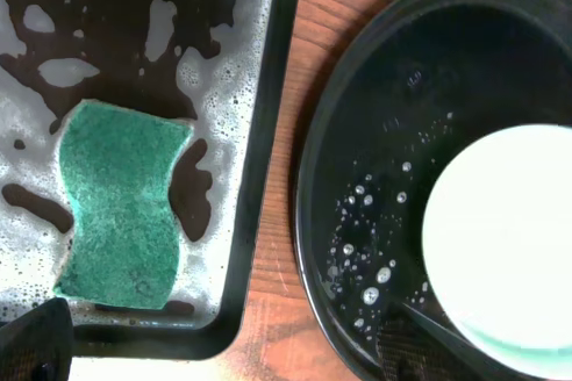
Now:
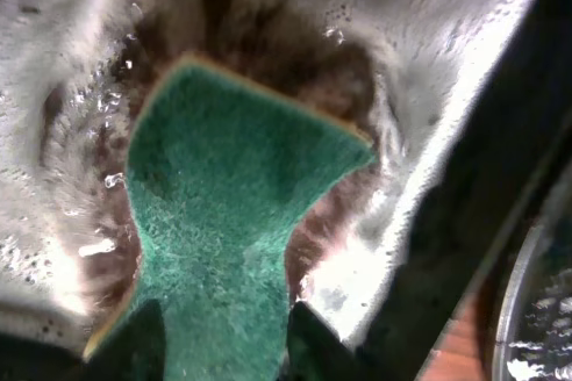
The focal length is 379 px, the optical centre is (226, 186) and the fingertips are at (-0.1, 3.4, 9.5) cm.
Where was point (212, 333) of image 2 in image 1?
[126, 250]
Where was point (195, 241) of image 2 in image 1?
[105, 196]
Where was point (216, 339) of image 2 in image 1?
[129, 253]
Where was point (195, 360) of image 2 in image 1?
[119, 270]
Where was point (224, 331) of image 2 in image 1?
[133, 247]
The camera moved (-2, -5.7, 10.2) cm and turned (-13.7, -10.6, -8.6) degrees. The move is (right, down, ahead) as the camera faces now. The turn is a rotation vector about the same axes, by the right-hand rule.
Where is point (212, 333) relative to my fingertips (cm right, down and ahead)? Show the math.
Same point in image 1: (126, 250)
Lens distortion: small
With the camera's turn undone = (126, 250) rotated by (13.7, 10.6, 8.6) degrees = (197, 148)
Shift in y = 148 − 333 = -185 px
Pixels from centre = 148 − 186 = -38 px
Depth = (focal length × move down − pixels from centre × move ahead) / shift = (379 × (-5.7) − (-38) × 10.2) / (-185) = (-2160.3 − (-387.6)) / (-185) = -1772.7 / (-185) = 9.6 cm
Right of the camera = (x − centre x) × depth / focal length = (212 − 226) × 9.6 / 379 = -0.4 cm
Down from the camera = (y − centre y) × depth / focal length = (333 − 186) × 9.6 / 379 = 3.7 cm
From the fingertips = (right, down, depth) − fingertips = (-0.4, 3.7, 9.6) − (-0.1, 3.4, 9.5) = (-0.3, 0.3, 0.1) cm
Would closing now pinch that exact spot? yes
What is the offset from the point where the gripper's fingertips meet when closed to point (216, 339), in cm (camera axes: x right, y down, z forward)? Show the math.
Same point in image 1: (129, 253)
Lens distortion: small
With the camera's turn undone = (129, 253) rotated by (13.7, 10.6, 8.6) degrees = (200, 152)
Shift in y = 152 − 339 = -187 px
Pixels from centre = 152 − 186 = -34 px
Depth = (focal length × move down − pixels from centre × move ahead) / shift = (379 × (-5.7) − (-34) × 10.2) / (-187) = (-2160.3 − (-346.8)) / (-187) = -1813.5 / (-187) = 9.7 cm
Right of the camera = (x − centre x) × depth / focal length = (216 − 226) × 9.7 / 379 = -0.3 cm
Down from the camera = (y − centre y) × depth / focal length = (339 − 186) × 9.7 / 379 = 3.9 cm
From the fingertips = (right, down, depth) − fingertips = (-0.3, 3.9, 9.7) − (-0.1, 3.4, 9.5) = (-0.2, 0.5, 0.2) cm
Would closing now pinch that exact spot? yes
